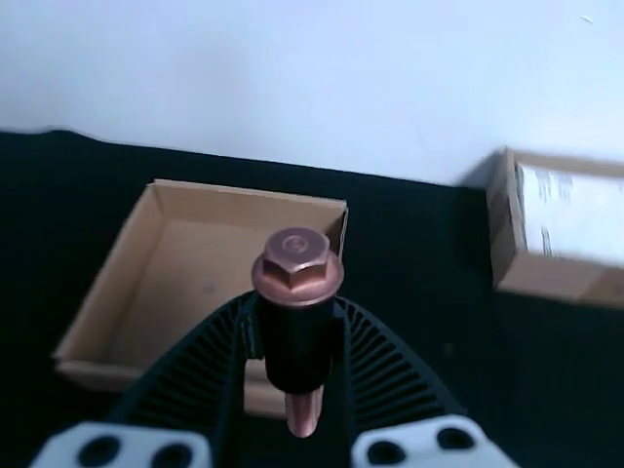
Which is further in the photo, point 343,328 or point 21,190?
point 21,190

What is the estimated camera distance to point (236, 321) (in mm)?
111

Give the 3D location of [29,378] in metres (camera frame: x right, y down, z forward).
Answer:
(-0.184, 0.100, 0.294)

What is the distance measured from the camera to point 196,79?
0.360 metres

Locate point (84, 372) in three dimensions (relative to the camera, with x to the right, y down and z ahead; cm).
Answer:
(-13.1, 8.6, 26.2)

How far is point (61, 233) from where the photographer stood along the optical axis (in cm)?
36.6

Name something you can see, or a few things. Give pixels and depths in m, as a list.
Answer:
- copper hex-head bolt (297, 266): 0.102 m
- black cylindrical sleeve (293, 345): 0.114 m

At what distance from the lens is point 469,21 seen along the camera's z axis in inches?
11.83

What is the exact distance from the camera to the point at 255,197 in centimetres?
33.9

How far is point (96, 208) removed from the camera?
38.3cm

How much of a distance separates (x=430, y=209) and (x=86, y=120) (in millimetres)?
323

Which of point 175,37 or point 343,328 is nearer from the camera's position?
point 343,328

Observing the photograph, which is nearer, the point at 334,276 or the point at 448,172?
the point at 334,276

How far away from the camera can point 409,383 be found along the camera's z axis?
0.091m

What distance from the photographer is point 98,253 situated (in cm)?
35.6

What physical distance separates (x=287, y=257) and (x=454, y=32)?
26.9 centimetres

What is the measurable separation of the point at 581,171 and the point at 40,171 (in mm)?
472

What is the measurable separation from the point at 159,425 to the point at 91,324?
23.2 cm
